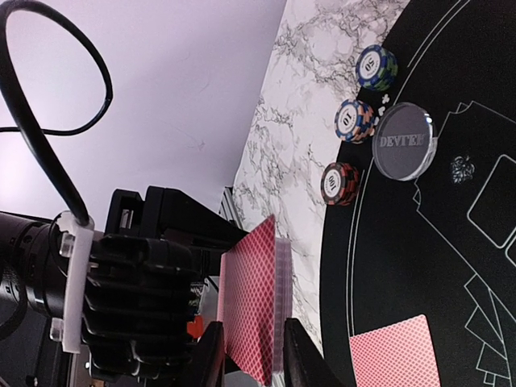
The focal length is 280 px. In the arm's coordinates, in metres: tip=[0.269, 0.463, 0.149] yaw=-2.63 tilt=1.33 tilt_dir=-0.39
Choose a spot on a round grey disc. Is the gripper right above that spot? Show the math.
Round grey disc: pixel (404, 140)
Where the gripper would land: (447, 300)
Offset right in the picture ≈ -0.002 m
Offset up in the picture ≈ 0.117 m
Picture right, in the arm's axes = (cos(yaw), sin(yaw)) = (cos(-2.63), sin(-2.63)) = (-0.872, -0.490)
Picture up, in the arm's axes = (-sin(yaw), cos(yaw)) = (0.490, -0.872)
Move = offset right * picture right + offset up * picture up = -0.002 * (-0.872, -0.490) + 0.117 * (0.490, -0.872) = (0.059, -0.101) m
Target = tip + move = (0.269, 0.463) + (0.059, -0.101) = (0.328, 0.362) m
Length of the move = sqrt(0.059^2 + (-0.101)^2) = 0.117 m
Lined up (within 0.02 m)? 0.117 >= 0.02, so no
